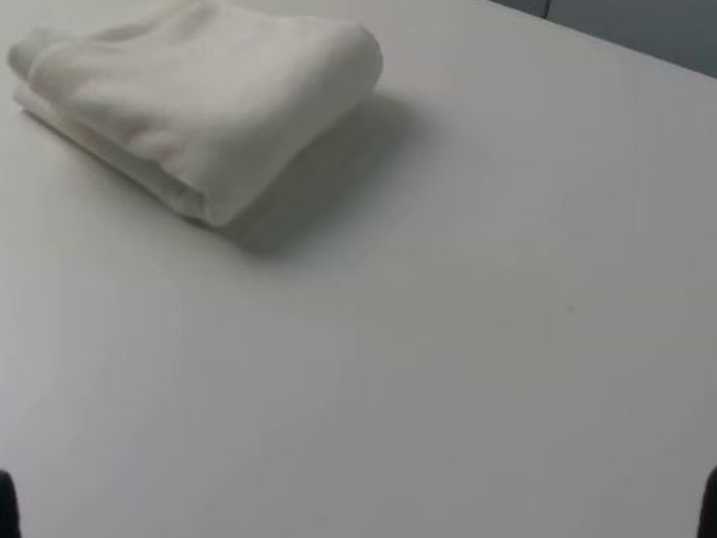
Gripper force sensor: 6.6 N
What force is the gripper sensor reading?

The gripper force sensor reads 6.6 N.

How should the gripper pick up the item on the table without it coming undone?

Grip all of its layers together and lift slowly so that it stays folded.

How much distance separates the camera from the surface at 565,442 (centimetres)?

Around 42.9 cm.

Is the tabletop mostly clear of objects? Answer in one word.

Yes

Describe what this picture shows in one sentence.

A folded white towel lies on a plain, pale surface, with dark gripper tips just visible at the lower left and right edges.

